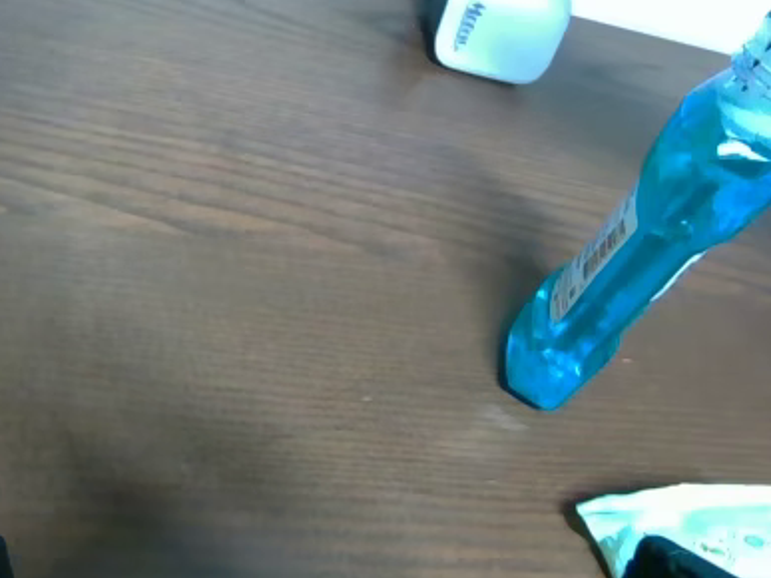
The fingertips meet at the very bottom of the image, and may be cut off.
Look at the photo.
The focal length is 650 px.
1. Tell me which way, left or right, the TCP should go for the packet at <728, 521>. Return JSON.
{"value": "right"}
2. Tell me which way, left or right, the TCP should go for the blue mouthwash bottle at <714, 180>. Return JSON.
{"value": "right"}
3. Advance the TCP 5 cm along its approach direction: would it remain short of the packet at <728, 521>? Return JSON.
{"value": true}
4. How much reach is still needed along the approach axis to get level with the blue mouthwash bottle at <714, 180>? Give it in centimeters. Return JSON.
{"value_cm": 12.4}
